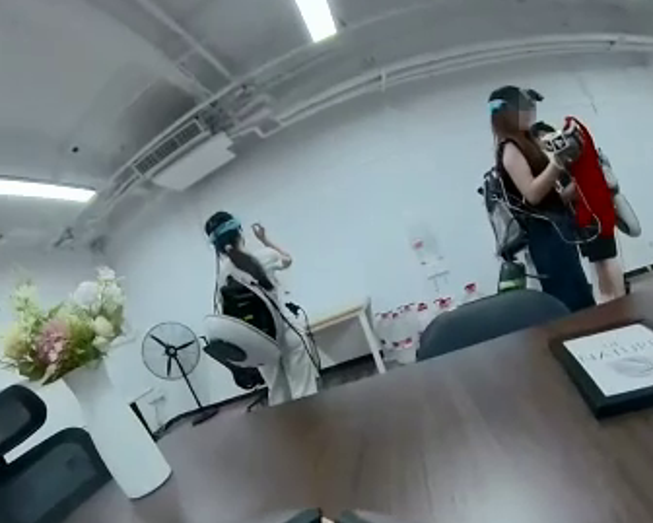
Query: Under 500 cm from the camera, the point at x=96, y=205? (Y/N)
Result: Y
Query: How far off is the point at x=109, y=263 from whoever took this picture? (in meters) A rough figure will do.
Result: 3.92 m
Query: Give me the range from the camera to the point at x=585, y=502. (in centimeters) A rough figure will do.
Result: 11 cm
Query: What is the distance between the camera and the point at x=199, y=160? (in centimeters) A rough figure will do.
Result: 312 cm
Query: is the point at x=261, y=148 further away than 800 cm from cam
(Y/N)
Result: N
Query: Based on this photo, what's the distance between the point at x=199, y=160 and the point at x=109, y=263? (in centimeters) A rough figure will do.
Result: 223 cm
